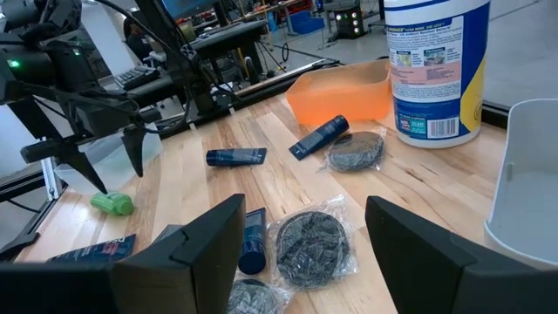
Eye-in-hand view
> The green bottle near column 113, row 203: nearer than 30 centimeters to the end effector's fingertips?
No.
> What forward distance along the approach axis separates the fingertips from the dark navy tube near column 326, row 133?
Roughly 350 millimeters.
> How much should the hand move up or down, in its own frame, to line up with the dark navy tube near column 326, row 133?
It's 68 millimeters down.
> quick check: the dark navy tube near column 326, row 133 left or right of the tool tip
Hmm, right.
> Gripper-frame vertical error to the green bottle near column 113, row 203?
You'd move 173 millimeters down.
